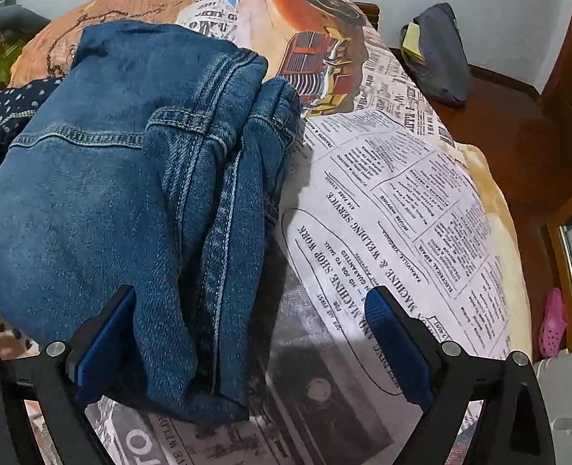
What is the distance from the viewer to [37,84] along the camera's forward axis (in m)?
0.231

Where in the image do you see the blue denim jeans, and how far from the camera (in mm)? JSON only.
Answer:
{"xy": [116, 203], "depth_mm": 108}

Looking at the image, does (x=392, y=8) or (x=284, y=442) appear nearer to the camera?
(x=284, y=442)

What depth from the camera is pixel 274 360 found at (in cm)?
13.9

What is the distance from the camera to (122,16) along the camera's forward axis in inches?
14.38

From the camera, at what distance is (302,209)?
0.601 ft

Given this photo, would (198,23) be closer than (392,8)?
Yes

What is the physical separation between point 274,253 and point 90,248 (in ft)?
0.344

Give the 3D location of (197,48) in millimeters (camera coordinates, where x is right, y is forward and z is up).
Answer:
(-53, 143, 117)

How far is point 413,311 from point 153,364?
0.130 meters

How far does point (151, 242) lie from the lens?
0.107 metres

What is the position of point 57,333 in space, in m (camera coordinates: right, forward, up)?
(-0.096, 0.085, -0.047)

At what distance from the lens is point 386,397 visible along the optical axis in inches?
4.73

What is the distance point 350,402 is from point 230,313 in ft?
0.258

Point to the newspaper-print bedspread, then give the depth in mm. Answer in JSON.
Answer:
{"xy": [397, 203], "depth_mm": 179}

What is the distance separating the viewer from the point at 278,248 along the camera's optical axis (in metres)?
0.172

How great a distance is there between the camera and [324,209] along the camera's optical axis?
0.181 meters

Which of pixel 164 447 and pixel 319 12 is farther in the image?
pixel 319 12

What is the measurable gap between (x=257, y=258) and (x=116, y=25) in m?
0.227
